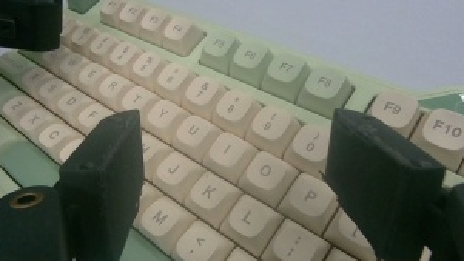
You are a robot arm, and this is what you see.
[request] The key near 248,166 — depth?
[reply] about 133 mm
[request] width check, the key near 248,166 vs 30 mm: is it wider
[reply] nope
